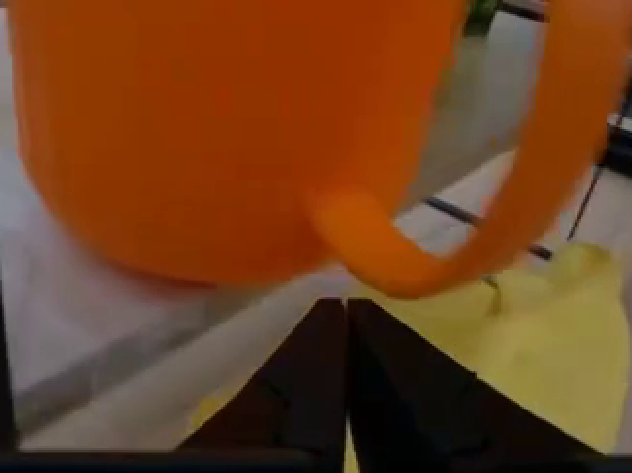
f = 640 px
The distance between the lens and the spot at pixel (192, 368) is 31 cm.
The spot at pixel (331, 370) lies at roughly 8 cm from the camera.
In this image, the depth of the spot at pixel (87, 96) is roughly 10 cm.
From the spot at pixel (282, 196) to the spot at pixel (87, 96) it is 4 cm.
